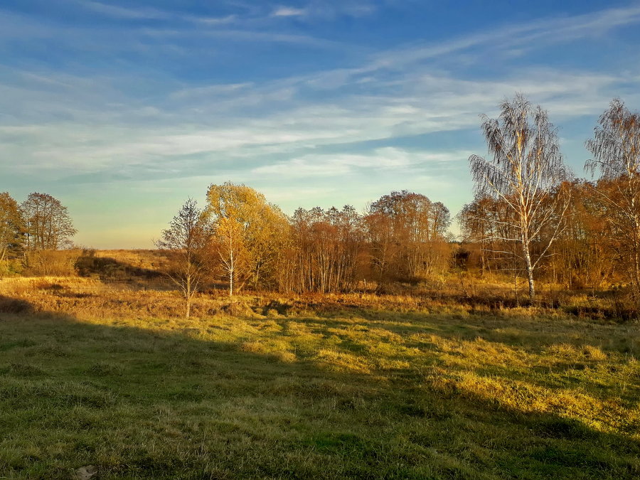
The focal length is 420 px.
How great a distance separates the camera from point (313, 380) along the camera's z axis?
1083 cm

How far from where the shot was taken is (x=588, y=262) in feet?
119

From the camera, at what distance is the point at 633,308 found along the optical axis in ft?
74.5

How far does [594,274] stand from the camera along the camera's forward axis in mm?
35727

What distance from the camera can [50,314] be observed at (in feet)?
75.3

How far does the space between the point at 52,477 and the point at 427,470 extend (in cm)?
428

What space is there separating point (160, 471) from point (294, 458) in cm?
161

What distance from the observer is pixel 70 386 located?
8.95m

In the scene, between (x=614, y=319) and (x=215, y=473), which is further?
(x=614, y=319)

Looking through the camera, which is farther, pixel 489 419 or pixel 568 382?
pixel 568 382

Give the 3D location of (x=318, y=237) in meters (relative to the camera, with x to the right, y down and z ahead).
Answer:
(-0.14, -0.17, 37.73)

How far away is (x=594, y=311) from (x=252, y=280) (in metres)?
26.6

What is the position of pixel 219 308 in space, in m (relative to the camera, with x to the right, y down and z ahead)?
(-6.45, 4.40, 27.39)

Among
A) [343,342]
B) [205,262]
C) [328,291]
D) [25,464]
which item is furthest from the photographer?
[328,291]

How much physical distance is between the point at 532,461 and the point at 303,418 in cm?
370

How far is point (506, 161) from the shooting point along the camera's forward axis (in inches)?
1103

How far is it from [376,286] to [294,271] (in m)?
8.08

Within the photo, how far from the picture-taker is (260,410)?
7.91 meters

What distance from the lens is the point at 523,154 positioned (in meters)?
27.5

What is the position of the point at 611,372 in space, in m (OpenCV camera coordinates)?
(7.52, 3.42, 10.76)

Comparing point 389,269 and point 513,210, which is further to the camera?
point 389,269

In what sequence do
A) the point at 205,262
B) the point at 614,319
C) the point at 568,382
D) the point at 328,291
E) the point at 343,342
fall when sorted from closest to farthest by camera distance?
the point at 568,382
the point at 343,342
the point at 614,319
the point at 205,262
the point at 328,291

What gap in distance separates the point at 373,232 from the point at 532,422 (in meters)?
36.6
